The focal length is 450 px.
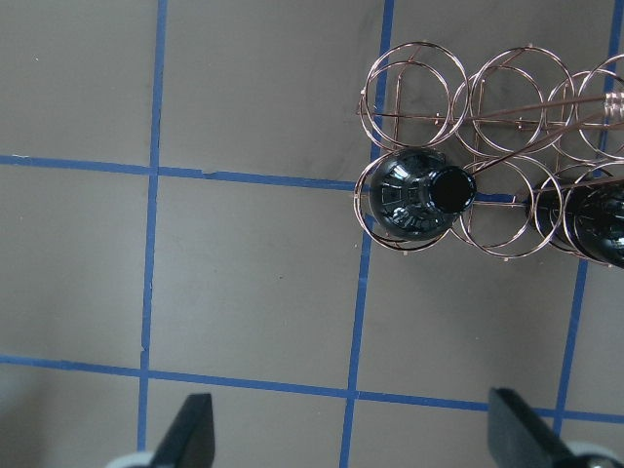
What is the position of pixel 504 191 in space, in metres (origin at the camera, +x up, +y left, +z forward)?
(0.043, -0.201, 0.485)

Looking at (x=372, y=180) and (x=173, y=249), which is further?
(x=173, y=249)

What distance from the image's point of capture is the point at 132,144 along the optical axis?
500 mm

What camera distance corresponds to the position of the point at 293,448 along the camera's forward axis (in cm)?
53.1

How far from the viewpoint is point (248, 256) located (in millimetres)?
508

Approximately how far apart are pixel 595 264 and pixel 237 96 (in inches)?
16.95

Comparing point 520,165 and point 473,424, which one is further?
point 473,424

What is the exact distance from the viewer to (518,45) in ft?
1.539

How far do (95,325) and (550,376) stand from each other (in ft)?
1.725

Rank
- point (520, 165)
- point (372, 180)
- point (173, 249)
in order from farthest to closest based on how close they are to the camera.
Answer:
point (173, 249), point (520, 165), point (372, 180)

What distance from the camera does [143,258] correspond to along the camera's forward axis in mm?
514

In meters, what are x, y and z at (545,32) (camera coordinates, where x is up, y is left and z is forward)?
(0.206, -0.236, 0.466)

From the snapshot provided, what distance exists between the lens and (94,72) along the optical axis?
1.617 ft

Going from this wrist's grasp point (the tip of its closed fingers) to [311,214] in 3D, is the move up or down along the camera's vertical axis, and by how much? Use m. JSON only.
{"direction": "up", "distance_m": 0.079}

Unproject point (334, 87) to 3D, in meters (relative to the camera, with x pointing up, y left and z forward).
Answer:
(0.154, -0.018, 0.483)

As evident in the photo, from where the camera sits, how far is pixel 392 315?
50.8cm

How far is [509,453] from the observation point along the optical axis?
0.426ft

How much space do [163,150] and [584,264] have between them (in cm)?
47.9

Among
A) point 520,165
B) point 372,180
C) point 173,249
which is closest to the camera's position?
point 372,180

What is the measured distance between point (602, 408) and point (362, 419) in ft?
0.893

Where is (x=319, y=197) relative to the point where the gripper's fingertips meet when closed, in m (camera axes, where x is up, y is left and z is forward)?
(0.097, 0.009, 0.337)

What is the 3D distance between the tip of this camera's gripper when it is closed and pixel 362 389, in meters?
0.382

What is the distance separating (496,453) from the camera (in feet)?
0.457

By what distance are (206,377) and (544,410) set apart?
39.1 cm

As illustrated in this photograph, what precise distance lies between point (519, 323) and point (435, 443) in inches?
6.69

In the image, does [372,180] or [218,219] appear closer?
[372,180]

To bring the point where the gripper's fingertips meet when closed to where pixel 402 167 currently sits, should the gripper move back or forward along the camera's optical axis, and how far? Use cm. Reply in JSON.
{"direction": "forward", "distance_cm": 16.6}
